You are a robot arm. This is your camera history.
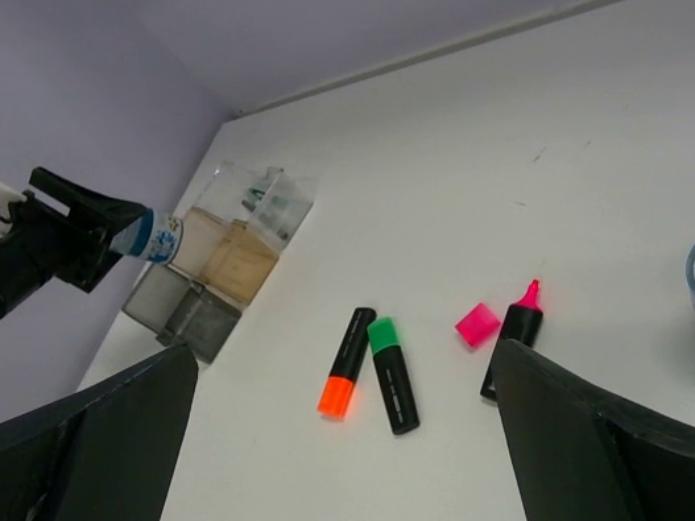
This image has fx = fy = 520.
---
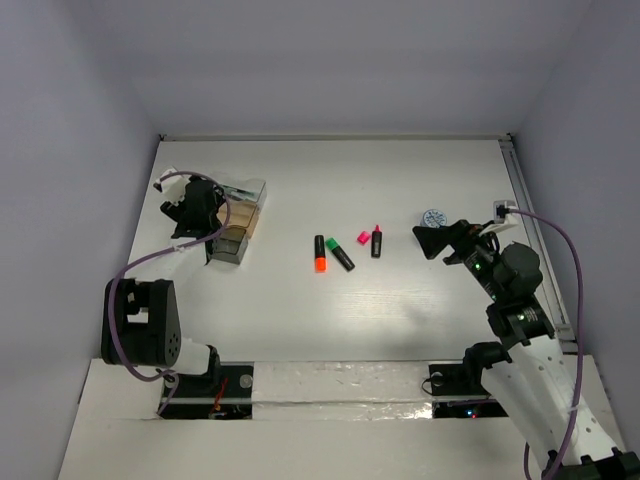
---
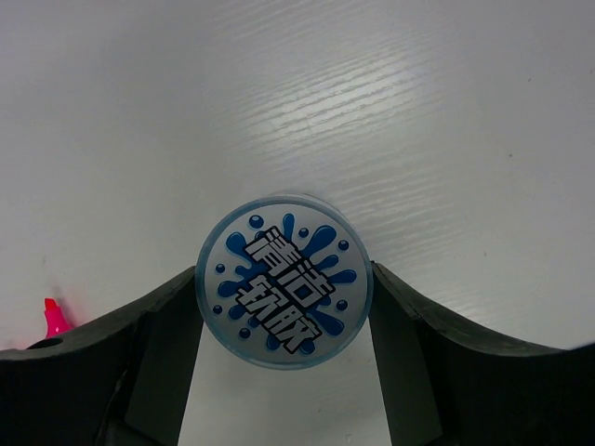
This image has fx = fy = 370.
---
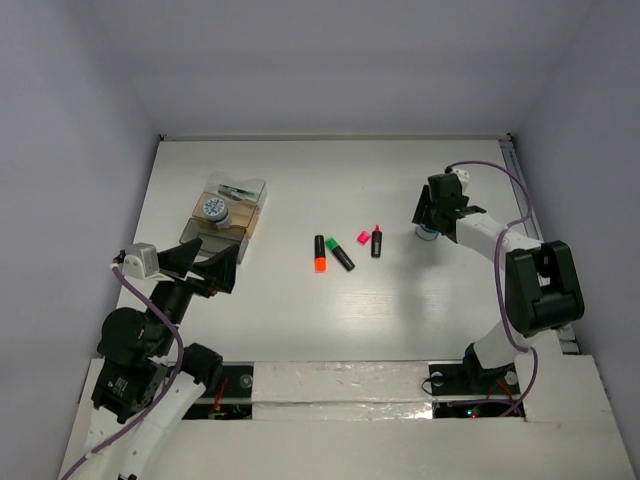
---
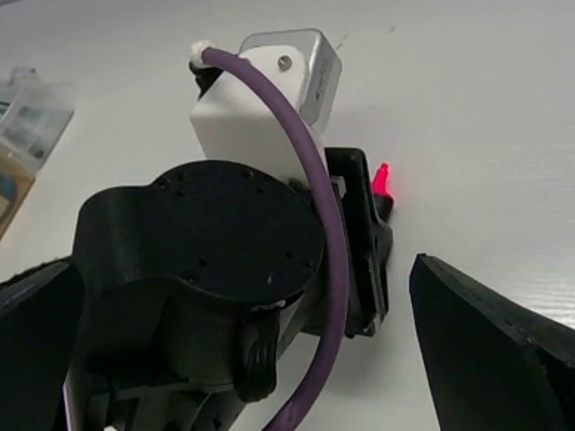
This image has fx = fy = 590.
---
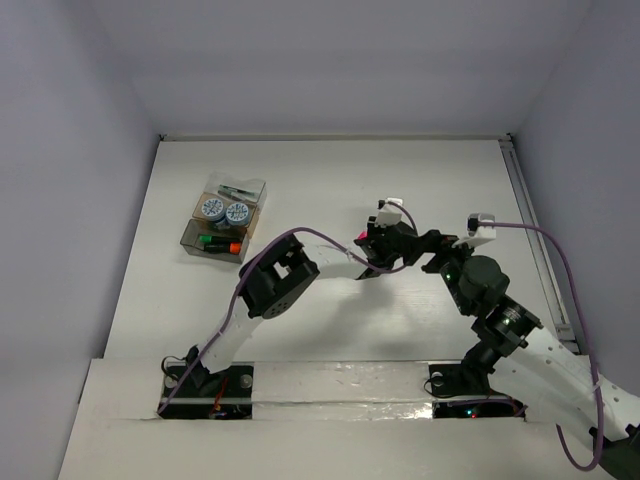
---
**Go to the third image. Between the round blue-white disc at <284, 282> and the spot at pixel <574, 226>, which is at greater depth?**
the spot at pixel <574, 226>

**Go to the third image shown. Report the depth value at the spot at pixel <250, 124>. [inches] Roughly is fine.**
8in

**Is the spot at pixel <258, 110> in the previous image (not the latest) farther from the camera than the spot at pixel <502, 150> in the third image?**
yes

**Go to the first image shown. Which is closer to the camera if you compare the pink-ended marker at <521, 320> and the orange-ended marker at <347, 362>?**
the pink-ended marker

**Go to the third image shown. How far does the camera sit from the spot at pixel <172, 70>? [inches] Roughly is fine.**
8in

